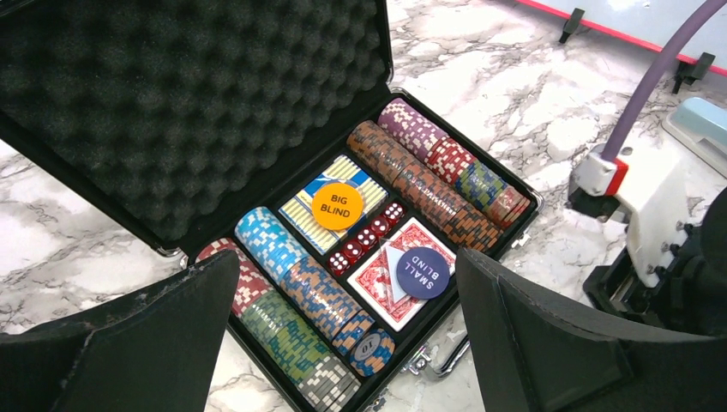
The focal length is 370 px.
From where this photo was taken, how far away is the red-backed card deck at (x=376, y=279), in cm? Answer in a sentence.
In camera coordinates, the red-backed card deck at (x=376, y=279) has a depth of 34 cm.
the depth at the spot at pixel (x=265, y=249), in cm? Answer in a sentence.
Along the camera's viewing axis, the spot at pixel (x=265, y=249) is 33 cm out.
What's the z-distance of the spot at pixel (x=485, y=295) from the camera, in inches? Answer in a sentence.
From the viewpoint of this photo, the spot at pixel (x=485, y=295) is 5 in away.
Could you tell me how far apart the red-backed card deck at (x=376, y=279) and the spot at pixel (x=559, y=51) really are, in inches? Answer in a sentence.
The estimated distance from the spot at pixel (x=559, y=51) to the red-backed card deck at (x=376, y=279) is 16 in.
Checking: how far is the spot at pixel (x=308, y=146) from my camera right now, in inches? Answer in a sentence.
The camera is separated from the spot at pixel (x=308, y=146) by 15 in.
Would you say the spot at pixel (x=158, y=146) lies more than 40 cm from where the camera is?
Nope
